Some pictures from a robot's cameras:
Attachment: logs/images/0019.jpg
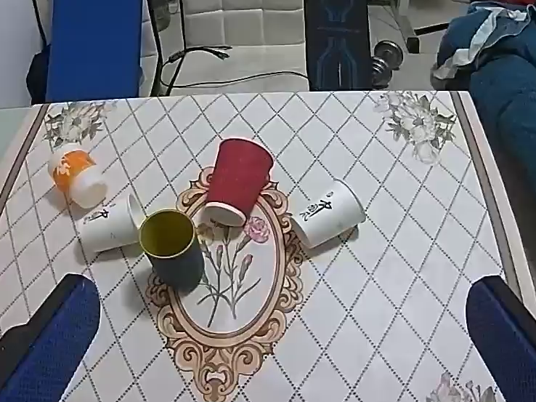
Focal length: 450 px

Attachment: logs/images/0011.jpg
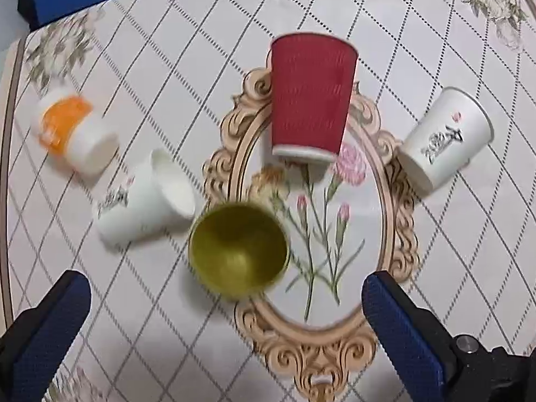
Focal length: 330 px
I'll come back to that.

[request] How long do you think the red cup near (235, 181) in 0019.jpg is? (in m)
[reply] around 0.13 meters
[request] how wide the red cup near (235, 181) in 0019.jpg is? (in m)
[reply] around 0.08 meters
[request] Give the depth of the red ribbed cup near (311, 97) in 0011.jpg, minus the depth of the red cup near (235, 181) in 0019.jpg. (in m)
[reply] -0.36 meters
